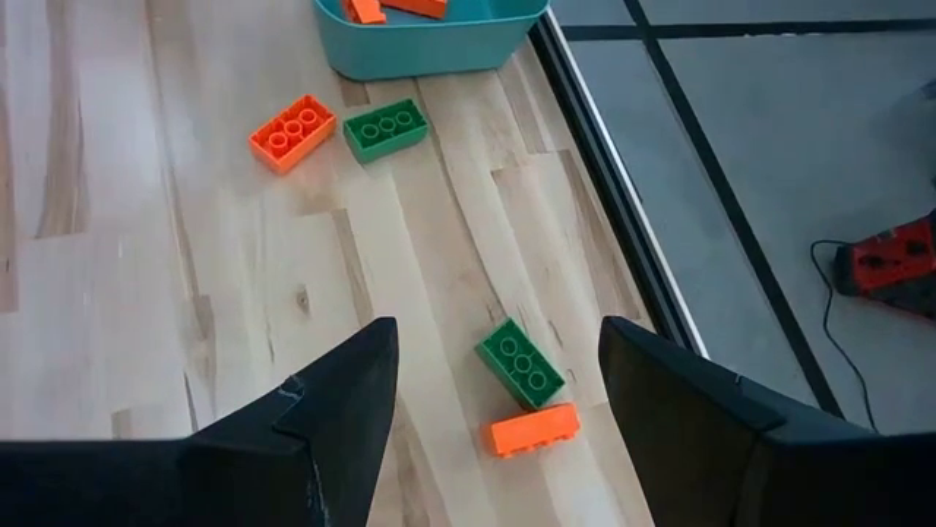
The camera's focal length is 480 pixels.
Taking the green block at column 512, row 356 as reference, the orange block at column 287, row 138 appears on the left side in the photo.
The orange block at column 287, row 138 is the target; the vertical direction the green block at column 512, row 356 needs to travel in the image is up.
